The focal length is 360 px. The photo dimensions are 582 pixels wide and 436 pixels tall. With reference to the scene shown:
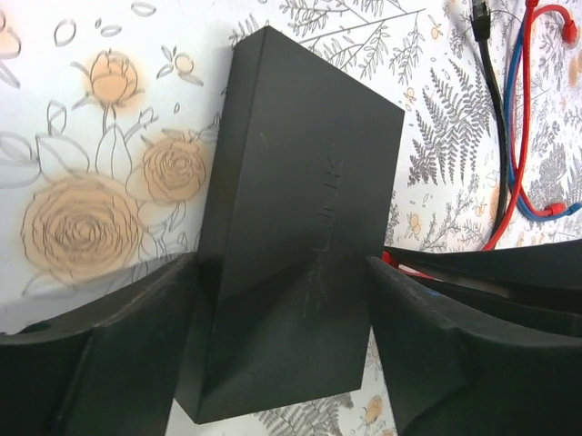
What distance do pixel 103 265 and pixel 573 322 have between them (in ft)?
0.560

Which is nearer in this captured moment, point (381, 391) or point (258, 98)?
point (258, 98)

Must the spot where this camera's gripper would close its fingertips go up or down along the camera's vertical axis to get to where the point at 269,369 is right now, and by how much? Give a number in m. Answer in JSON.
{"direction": "down", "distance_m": 0.046}

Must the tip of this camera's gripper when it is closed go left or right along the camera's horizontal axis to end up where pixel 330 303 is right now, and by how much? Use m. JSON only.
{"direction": "right", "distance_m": 0.024}

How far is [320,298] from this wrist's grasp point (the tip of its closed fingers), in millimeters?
32

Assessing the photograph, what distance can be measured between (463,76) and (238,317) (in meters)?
0.274

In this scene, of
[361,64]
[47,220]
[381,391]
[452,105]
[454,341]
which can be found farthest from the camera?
[452,105]

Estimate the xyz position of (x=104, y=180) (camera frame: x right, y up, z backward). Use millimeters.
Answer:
(-66, 15, -131)

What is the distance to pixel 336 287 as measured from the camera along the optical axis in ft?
0.577

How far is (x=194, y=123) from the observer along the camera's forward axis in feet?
0.495

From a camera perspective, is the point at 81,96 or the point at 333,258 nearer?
the point at 81,96

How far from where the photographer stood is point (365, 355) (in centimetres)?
19.5

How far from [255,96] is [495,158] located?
294 millimetres

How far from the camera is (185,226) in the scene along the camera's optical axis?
0.152 meters

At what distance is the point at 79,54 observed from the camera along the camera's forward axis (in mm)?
123

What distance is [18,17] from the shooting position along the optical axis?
11.2cm

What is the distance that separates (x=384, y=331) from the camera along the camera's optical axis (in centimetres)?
12.1

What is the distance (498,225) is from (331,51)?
9.97 inches

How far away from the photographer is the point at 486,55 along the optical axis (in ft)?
0.975

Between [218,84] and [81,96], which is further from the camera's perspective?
[218,84]

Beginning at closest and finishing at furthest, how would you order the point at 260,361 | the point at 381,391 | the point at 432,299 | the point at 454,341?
the point at 454,341 → the point at 432,299 → the point at 260,361 → the point at 381,391

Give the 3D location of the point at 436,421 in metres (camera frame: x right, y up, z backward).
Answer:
(0.035, -0.047, -0.082)

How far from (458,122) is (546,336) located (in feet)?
0.862

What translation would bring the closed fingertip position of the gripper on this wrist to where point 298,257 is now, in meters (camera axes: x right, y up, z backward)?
(0.008, 0.002, -0.007)

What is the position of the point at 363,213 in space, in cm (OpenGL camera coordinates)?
(4.1, 0.4, -18.4)

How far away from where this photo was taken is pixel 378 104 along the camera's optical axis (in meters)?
0.183

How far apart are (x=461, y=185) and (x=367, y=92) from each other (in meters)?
0.169
